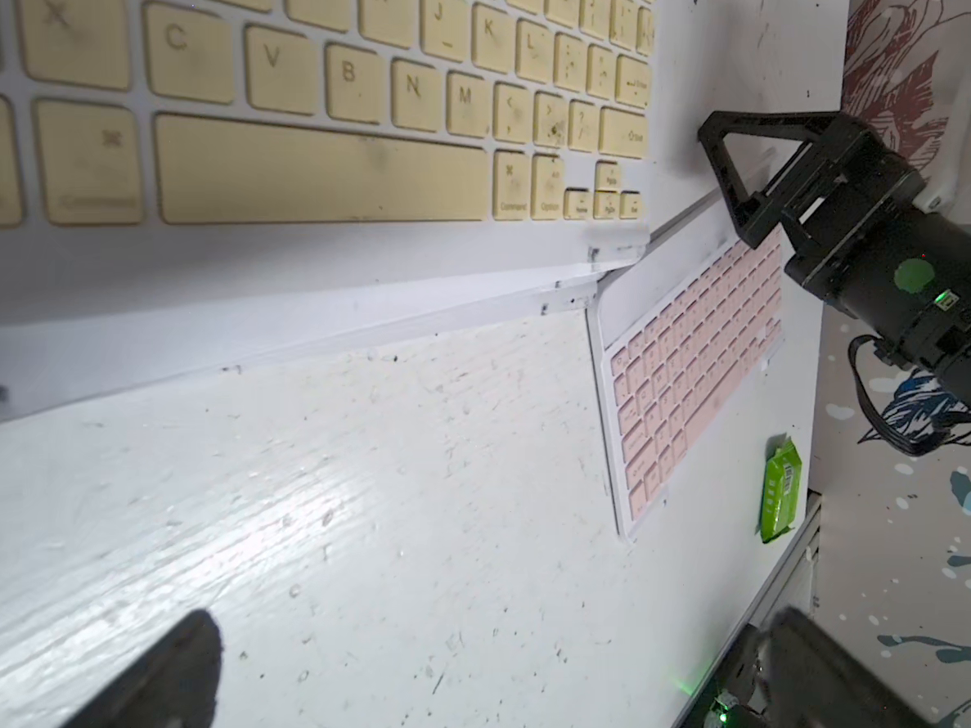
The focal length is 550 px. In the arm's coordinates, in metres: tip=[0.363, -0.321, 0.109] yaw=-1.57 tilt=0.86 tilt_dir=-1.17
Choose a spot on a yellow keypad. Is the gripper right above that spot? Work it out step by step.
Yellow keypad: pixel (87, 136)
Spot straight below the gripper: (254, 473)
Gap right in the picture ≈ -0.038 m
Gap up in the picture ≈ 0.080 m
Picture right, in the arm's axes = (cos(yaw), sin(yaw)) = (cos(-1.57), sin(-1.57)) = (0.001, -1.000)
Picture up, in the arm's axes = (-sin(yaw), cos(yaw)) = (1.000, 0.001)
Move = gap right × picture right + gap up × picture up = -0.038 × (0.001, -1.000) + 0.080 × (1.000, 0.001) = (0.080, 0.038) m
Target = tip + move = (0.363, -0.321) + (0.080, 0.038) = (0.443, -0.283) m
Distance to move = √(0.080² + 0.038²) = 0.089 m
Lined up (within 0.02 m)? 0.089 ≥ 0.02, so no
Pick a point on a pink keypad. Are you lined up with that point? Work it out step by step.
Pink keypad: pixel (686, 361)
Spot straight below the gripper: (254, 473)
Gap right in the picture ≈ 0.269 m
Gap up in the picture ≈ -0.014 m (as if seen from straight overhead; perspective puts the point's pixel above the landing spot)
Picture right, in the arm's axes = (cos(yaw), sin(yaw)) = (cos(-1.57), sin(-1.57)) = (0.001, -1.000)
Picture up, in the arm's axes = (-sin(yaw), cos(yaw)) = (1.000, 0.001)
Move = gap right × picture right + gap up × picture up = 0.269 × (0.001, -1.000) + (-0.014) × (1.000, 0.001) = (-0.014, -0.269) m
Target = tip + move = (0.363, -0.321) + (-0.014, -0.269) = (0.349, -0.590) m
Distance to move = √((-0.014)² + (-0.269)²) = 0.269 m
Lined up (within 0.02 m)? 0.269 ≥ 0.02, so no
